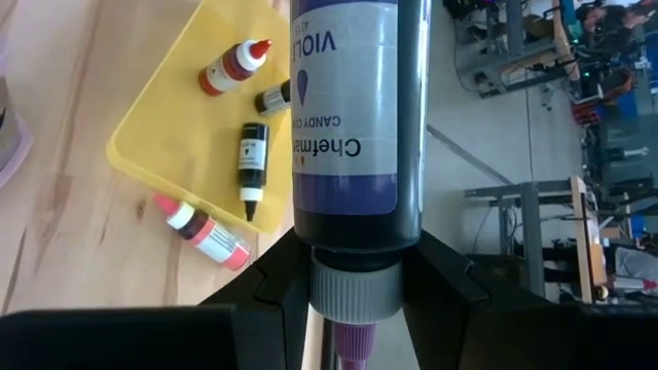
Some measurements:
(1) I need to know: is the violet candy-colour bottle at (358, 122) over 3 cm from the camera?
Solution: yes
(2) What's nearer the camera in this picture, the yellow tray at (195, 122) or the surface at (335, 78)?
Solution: the surface at (335, 78)
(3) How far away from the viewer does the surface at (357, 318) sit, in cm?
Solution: 8.1 cm
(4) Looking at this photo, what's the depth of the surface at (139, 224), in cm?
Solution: 33.9 cm
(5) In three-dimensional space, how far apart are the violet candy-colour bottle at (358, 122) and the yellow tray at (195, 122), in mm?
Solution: 360 mm
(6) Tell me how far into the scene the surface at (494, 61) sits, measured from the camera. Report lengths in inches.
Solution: 119.5 in
